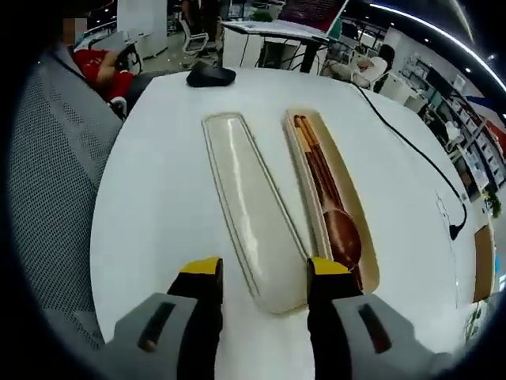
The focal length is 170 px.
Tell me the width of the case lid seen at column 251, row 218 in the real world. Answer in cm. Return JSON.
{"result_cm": 5.7}
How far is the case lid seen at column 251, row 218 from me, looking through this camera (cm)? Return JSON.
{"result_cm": 14.7}
